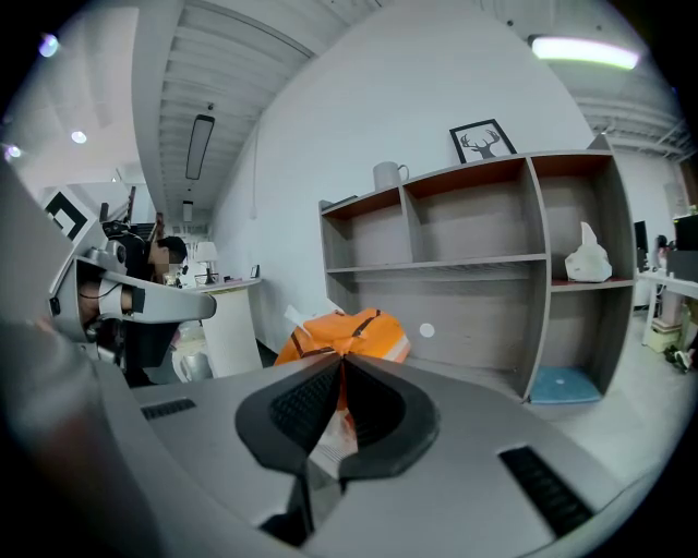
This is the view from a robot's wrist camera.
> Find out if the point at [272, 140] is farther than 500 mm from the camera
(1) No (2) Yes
2
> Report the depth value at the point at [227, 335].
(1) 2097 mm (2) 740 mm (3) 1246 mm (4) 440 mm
2
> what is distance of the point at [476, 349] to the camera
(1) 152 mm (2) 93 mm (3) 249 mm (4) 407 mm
4
